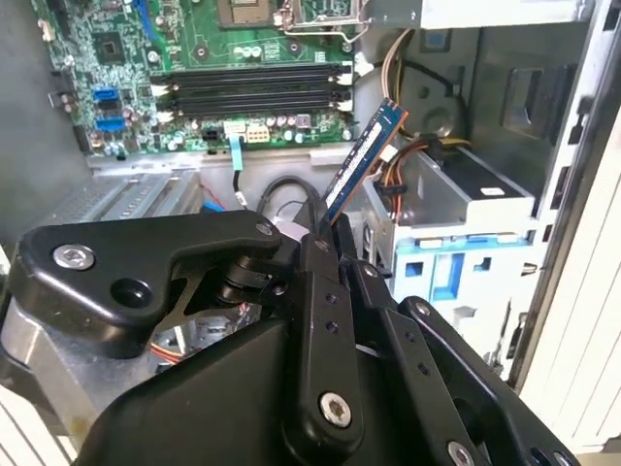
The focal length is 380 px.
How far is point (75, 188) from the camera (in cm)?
33.1
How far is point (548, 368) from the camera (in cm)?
28.1
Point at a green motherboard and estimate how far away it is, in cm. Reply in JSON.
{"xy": [162, 77], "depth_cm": 30.1}
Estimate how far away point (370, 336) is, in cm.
9.7
